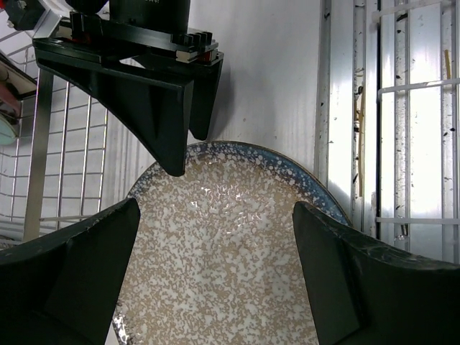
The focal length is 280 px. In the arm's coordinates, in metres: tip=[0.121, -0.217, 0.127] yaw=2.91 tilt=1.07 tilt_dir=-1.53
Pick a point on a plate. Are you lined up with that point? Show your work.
Plate: pixel (222, 266)
Going straight down, the gripper lands at: (276, 208)
Offset right in the image ≈ -0.055 m
Offset up in the image ≈ -0.055 m
Image right, in the arm's axes = (cos(yaw), sin(yaw)) = (cos(2.91), sin(2.91)) = (-0.973, 0.230)
Image up, in the arm's axes = (-sin(yaw), cos(yaw)) = (-0.230, -0.973)
Move = offset right × image right + offset up × image up = -0.055 × (-0.973, 0.230) + (-0.055) × (-0.230, -0.973) = (0.066, 0.041) m
New position = tip + move = (0.121, -0.217) + (0.066, 0.041) = (0.187, -0.176) m
Length of the move = √(0.066² + 0.041²) = 0.078 m
Lined up (within 0.02 m)? 0.078 ≥ 0.02, so no
